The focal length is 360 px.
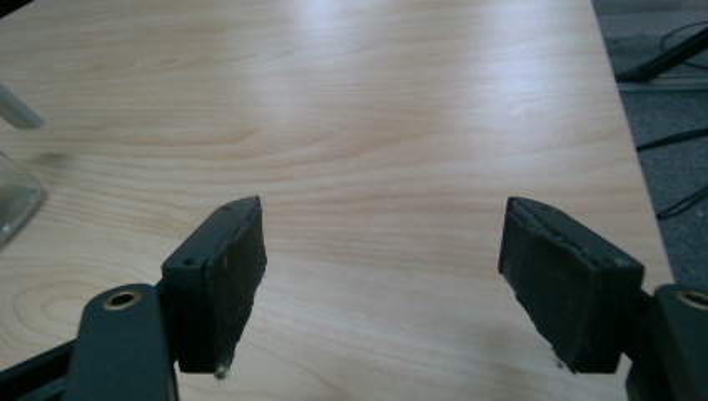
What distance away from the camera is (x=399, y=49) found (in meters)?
0.259

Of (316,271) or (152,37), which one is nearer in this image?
(316,271)

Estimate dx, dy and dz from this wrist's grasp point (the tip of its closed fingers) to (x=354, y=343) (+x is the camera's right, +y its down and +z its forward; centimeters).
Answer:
(-0.8, 4.6, 2.0)

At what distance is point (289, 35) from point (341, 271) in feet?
0.782

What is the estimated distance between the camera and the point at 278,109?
240 millimetres

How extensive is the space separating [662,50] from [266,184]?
62.63 inches

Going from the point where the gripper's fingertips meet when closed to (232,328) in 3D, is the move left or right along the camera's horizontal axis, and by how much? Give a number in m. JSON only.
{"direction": "left", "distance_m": 0.034}

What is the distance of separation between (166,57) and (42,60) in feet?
0.612

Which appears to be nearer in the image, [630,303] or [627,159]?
[630,303]

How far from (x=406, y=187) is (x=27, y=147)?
0.966 ft

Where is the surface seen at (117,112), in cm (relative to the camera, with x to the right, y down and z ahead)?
(-18.5, -6.9, 28.3)

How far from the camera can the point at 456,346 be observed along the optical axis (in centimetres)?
12.5

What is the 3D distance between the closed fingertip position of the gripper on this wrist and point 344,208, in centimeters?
6.3

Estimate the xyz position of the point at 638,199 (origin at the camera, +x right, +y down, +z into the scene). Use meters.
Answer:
(0.117, 0.000, 0.148)

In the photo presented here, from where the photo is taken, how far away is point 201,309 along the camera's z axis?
6.7 centimetres

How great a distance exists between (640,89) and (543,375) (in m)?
1.362

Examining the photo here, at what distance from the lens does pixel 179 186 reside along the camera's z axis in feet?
0.682

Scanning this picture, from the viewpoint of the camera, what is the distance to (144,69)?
328 millimetres

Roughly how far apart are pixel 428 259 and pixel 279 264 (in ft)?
0.212

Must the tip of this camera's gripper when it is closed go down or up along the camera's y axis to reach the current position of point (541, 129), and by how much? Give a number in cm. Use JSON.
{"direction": "up", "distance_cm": 4.2}

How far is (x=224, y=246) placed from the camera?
7.5 centimetres

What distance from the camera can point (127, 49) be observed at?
0.371m

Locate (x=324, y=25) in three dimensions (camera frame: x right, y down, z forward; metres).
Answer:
(-0.025, -0.149, 0.310)

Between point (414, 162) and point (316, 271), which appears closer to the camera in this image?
point (316, 271)

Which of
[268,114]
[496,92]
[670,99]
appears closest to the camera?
[496,92]

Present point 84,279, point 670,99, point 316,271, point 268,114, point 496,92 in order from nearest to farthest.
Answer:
point 316,271 < point 84,279 < point 496,92 < point 268,114 < point 670,99

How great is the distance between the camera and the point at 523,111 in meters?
0.194
